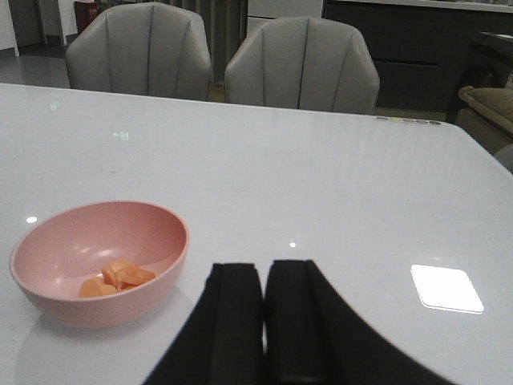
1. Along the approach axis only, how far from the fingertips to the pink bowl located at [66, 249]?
Along the tool axis, the pink bowl located at [66, 249] sits beyond the tool tip by 20.6 centimetres.
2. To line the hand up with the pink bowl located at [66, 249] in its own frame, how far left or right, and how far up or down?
Aligning the claw with the pink bowl located at [66, 249] in the end effector's frame takes 16.8 centimetres left and 10.5 centimetres down.
